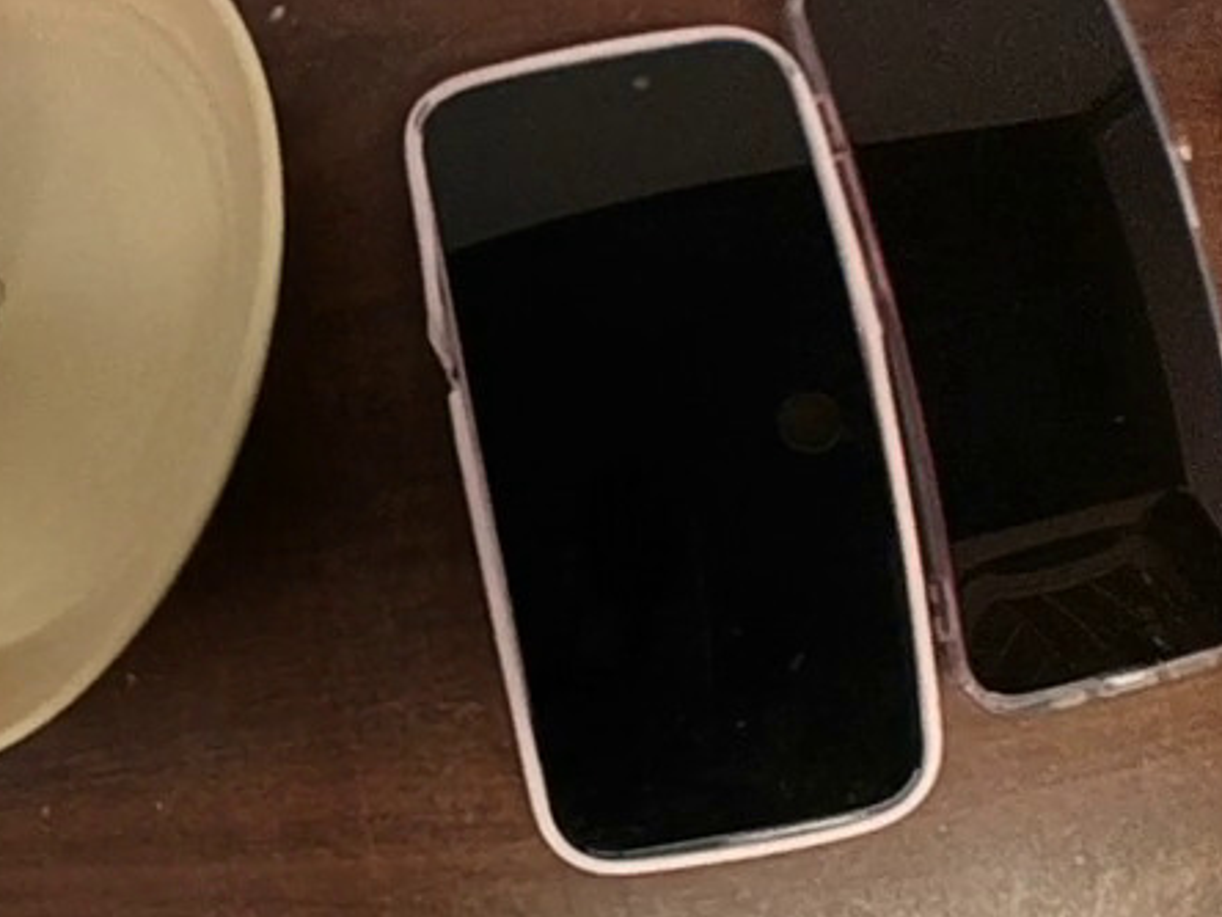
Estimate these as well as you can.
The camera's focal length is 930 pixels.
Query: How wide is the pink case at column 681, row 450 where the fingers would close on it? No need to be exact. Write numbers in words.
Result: eight centimetres
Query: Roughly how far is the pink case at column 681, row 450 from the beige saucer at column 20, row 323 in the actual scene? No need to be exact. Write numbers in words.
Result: fourteen centimetres
